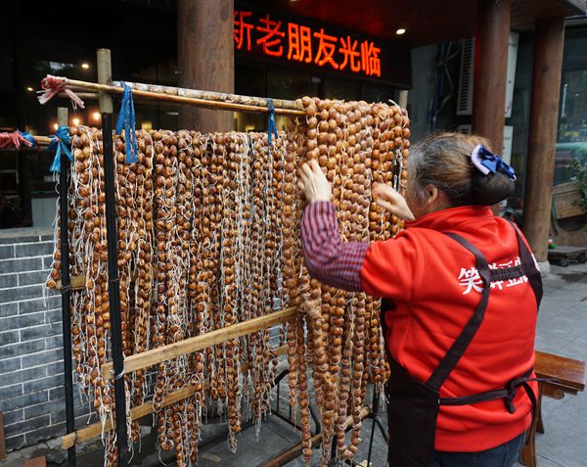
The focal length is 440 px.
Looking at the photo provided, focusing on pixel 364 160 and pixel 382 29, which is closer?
pixel 364 160

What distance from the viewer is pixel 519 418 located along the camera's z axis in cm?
196

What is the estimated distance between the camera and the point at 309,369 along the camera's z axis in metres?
5.34

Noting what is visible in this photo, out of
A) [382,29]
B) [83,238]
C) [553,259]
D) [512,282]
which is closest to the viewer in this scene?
[512,282]

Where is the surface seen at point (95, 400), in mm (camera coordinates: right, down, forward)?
(-1097, 926, 2461)

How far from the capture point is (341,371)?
9.08 ft

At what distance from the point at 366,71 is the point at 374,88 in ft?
3.35

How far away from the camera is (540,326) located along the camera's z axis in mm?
6609

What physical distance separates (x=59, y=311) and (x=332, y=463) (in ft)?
8.53

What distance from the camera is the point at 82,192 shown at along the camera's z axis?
2164 mm

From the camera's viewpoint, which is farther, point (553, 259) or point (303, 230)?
point (553, 259)

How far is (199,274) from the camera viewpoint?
2908 mm

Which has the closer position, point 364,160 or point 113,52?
point 364,160

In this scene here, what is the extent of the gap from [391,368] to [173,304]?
136 centimetres

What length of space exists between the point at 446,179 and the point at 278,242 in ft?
5.78

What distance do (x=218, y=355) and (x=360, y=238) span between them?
1.40 metres

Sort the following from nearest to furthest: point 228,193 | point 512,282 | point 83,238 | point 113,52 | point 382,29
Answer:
point 512,282 < point 83,238 < point 228,193 < point 113,52 < point 382,29

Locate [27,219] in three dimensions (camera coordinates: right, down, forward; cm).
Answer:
(-339, -17, 568)

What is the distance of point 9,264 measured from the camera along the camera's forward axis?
138 inches

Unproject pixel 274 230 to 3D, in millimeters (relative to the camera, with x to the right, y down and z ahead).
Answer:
(-146, -22, 3404)

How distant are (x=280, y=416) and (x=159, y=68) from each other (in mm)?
4863

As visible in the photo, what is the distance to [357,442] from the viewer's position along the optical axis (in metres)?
2.92

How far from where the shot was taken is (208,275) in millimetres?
2996
